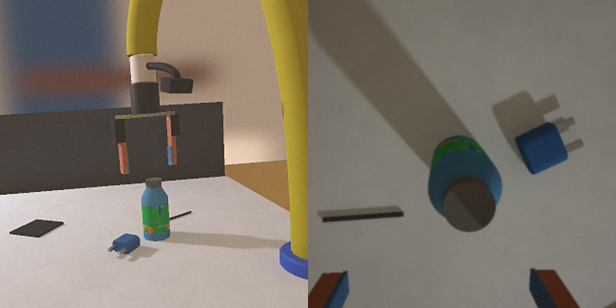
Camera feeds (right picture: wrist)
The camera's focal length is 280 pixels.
**Question:** Need depth of the bottle at pixel 463,183 from the camera. (Unit: millimetres) Leave out the unit.
**Answer:** 158

**Question:** Need depth of the point at 343,208 from the camera. (Unit: millimetres) Leave out the unit.
**Answer:** 270

**Question:** Need depth of the plug at pixel 545,146 from the camera. (Unit: millimetres) Leave out the unit.
**Answer:** 247

**Question:** Need depth of the point at 377,34 from the camera. (Unit: millimetres) Leave out the unit.
**Answer:** 240

**Question:** Need depth of the point at 462,222 from the camera. (Unit: millimetres) Leave out the unit.
**Answer:** 162

**Question:** Need depth of the point at 342,264 from the camera. (Unit: millimetres) Leave out the unit.
**Answer:** 282

**Question:** Please tell me the depth of the point at 561,111 as seen from the camera. (Unit: millimetres) Leave out the unit.
**Answer:** 265

**Question:** What's the z-distance of the point at 556,249 from the camera? (Unit: millimetres) Leave out the unit.
**Answer:** 293

